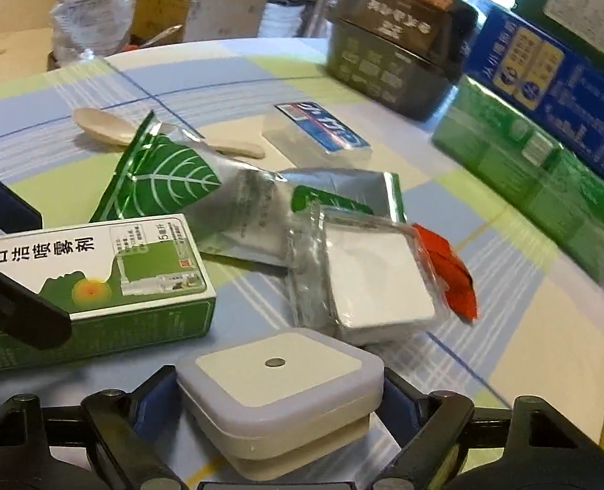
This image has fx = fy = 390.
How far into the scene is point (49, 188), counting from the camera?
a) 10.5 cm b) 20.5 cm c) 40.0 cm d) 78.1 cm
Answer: b
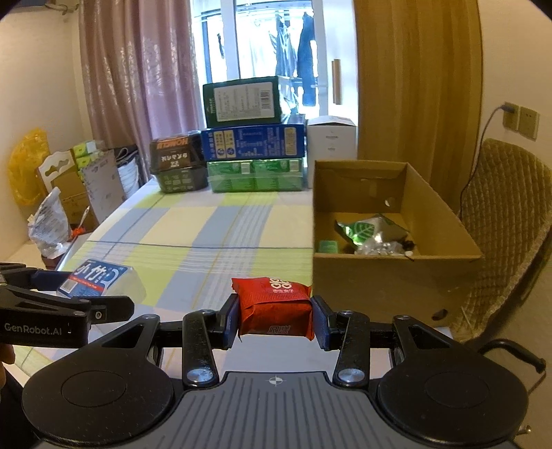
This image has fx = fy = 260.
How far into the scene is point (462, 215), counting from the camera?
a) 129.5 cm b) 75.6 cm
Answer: b
